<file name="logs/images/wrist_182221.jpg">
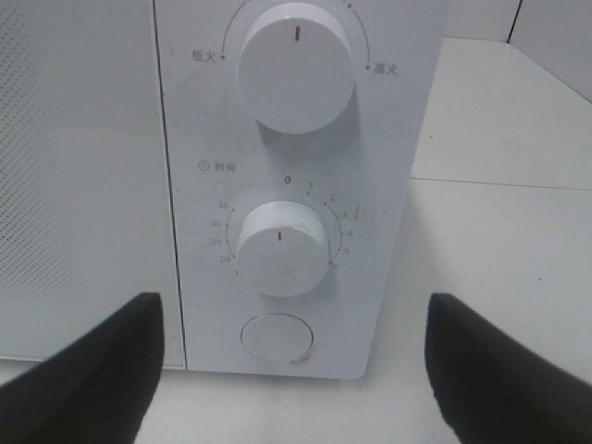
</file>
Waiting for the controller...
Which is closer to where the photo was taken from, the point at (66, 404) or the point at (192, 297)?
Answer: Pretty sure it's the point at (66, 404).
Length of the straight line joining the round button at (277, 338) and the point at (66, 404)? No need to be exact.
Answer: Straight line: 7in.
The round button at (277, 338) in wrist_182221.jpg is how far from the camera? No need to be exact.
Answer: That's 9in.
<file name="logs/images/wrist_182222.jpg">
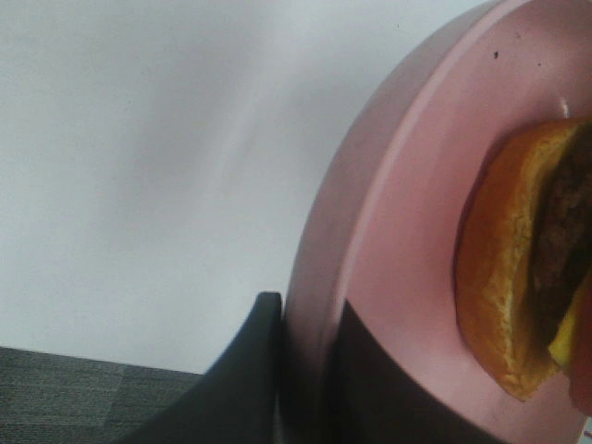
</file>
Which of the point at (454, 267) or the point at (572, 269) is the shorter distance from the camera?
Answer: The point at (572, 269) is nearer.
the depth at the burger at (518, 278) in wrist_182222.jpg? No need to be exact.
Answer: The camera is 6in from the burger at (518, 278) in wrist_182222.jpg.
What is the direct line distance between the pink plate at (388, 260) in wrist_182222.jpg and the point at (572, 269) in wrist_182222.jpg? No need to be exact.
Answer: 2in or so.
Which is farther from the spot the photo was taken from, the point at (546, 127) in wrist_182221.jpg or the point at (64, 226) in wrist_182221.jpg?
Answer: The point at (546, 127) in wrist_182221.jpg sits farther back.
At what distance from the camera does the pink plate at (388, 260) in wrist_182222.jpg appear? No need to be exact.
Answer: The depth is 6in.
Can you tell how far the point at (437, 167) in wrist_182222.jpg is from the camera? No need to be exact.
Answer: It's roughly 6in from the lens.
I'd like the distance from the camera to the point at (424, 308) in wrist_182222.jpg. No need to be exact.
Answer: Its depth is about 6in.
